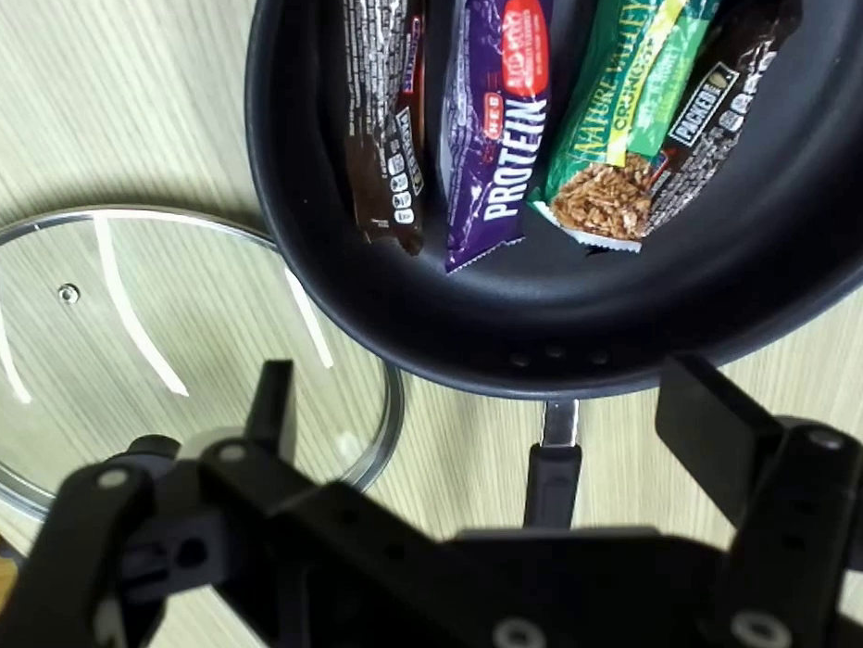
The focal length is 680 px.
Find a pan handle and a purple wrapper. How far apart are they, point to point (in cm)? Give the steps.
Pan handle: pixel (554, 485), depth: about 36.9 cm
Purple wrapper: pixel (497, 120), depth: about 27.0 cm
Difference across the image: about 17.8 cm
Depth difference = 36.9 - 27.0 = 9.9 cm
Distance = sqrt(difference across the image^2 + depth difference^2) = sqrt(17.8^2 + 9.9^2) = 20.4 cm
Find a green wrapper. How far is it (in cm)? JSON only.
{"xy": [631, 73], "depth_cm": 26.2}
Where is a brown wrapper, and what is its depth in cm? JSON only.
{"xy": [715, 105], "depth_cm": 27.3}
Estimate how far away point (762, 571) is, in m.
0.08
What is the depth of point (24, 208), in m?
0.33
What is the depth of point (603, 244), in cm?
29.0
